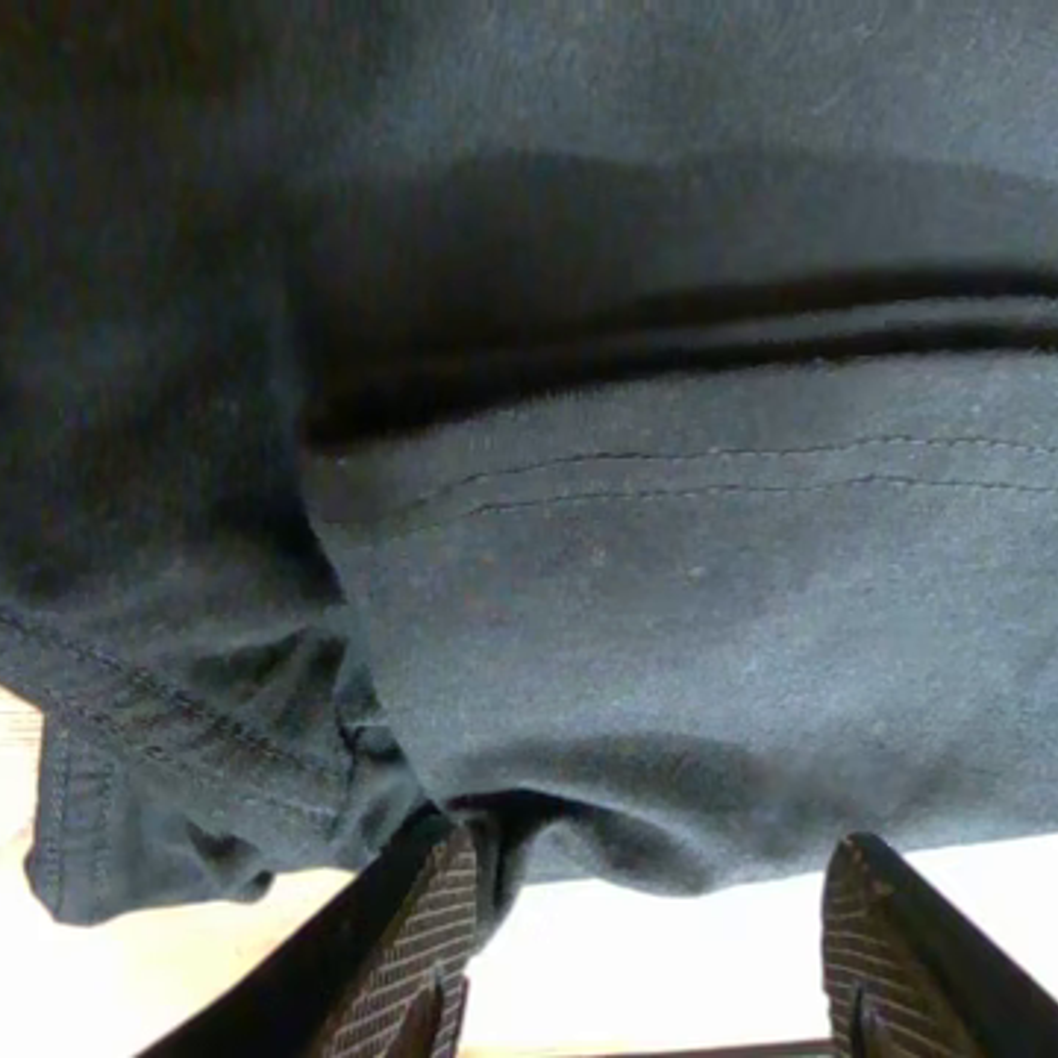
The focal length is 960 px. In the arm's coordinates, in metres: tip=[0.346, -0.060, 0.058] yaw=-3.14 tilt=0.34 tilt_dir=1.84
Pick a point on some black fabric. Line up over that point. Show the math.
Black fabric: at (700, 436)
Spot straight below the gripper: (619, 577)
Error right in the picture ≈ 0.011 m
Error up in the picture ≈ 0.019 m
Picture right, in the arm's axes = (cos(yaw), sin(yaw)) = (cos(-3.14), sin(-3.14)) = (-1.000, -0.002)
Picture up, in the arm's axes = (-sin(yaw), cos(yaw)) = (0.002, -1.000)
Move = error right * picture right + error up * picture up = 0.011 * (-1.000, -0.002) + 0.019 * (0.002, -1.000) = (-0.011, -0.019) m
Target = tip + move = (0.346, -0.060) + (-0.011, -0.019) = (0.335, -0.079) m
Length of the move = sqrt((-0.011)^2 + (-0.019)^2) = 0.022 m
Lined up to begin with (within 0.02 m)? 0.022 >= 0.02, so no
